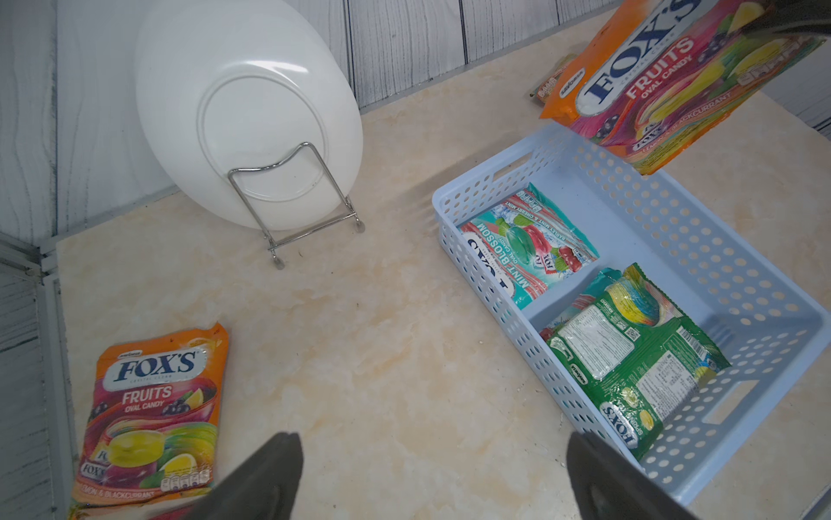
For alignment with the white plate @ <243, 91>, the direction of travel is left.
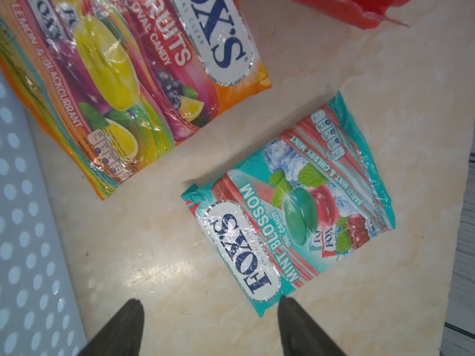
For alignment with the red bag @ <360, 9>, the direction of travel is right.
